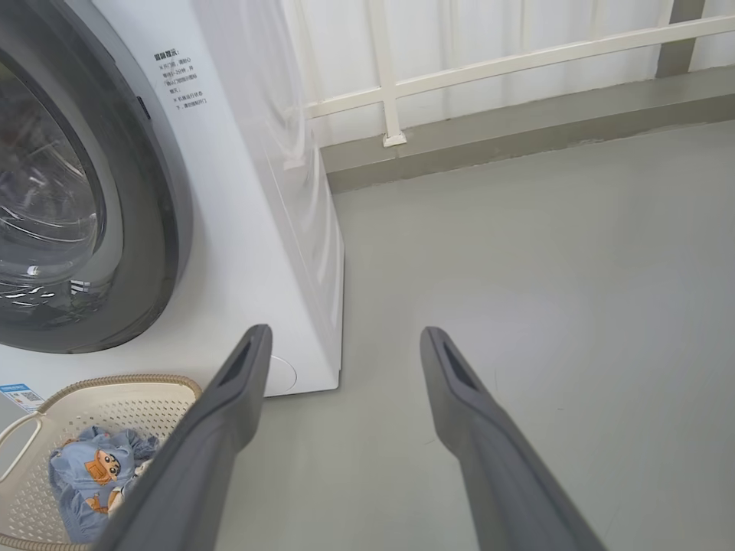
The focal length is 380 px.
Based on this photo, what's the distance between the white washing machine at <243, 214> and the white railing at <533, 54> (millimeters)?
I'd say 1039 mm.
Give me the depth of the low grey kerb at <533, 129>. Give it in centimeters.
Its depth is about 106.0 cm.
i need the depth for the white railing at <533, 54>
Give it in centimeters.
105.8 cm, roughly.
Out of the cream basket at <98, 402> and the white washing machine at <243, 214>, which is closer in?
It's the white washing machine.
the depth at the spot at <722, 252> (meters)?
Estimated at 0.662 m.
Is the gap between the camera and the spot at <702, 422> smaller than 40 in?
Yes.
